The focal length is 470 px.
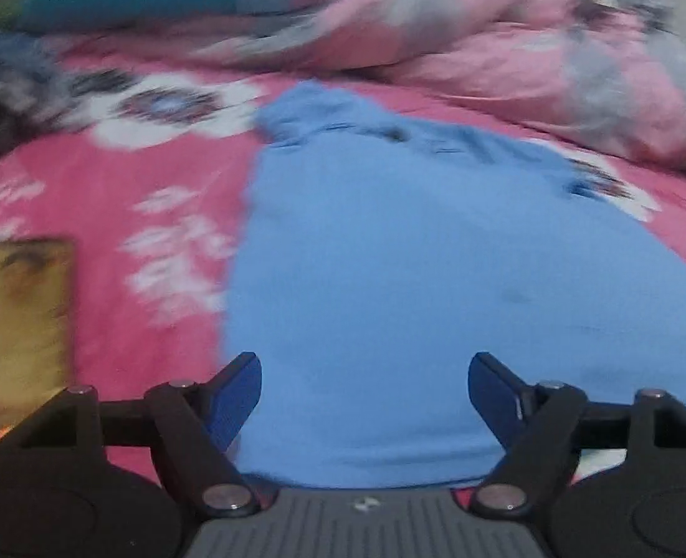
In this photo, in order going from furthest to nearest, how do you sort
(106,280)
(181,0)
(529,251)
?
(181,0)
(529,251)
(106,280)

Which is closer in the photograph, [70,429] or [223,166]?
[70,429]

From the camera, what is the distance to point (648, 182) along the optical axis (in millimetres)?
726

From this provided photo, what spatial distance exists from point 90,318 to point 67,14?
0.607 metres

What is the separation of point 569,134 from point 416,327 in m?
0.645

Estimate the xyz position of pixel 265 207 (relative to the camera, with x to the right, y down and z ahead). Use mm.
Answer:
(-57, -52, 336)

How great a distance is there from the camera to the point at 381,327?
0.268 meters

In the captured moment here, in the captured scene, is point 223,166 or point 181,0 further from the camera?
point 181,0

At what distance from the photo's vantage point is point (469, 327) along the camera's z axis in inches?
11.27

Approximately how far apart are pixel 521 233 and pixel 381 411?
26.4 cm

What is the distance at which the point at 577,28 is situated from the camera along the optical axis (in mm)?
852

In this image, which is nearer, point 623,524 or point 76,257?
point 623,524

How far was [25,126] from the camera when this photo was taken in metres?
0.358

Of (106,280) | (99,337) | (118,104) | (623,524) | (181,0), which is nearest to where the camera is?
(623,524)

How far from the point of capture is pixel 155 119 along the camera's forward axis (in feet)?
1.518

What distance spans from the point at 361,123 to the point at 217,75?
26.5 cm

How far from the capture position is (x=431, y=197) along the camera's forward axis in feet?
1.386

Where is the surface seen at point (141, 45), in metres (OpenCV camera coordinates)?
(-0.318, -0.355, 0.609)

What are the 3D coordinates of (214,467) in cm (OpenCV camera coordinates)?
(-2.1, 3.1, 7.1)

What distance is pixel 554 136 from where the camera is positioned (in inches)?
29.21

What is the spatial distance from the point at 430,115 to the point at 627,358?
1.630 feet

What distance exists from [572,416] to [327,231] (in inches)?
10.34

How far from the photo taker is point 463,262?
34.7 cm
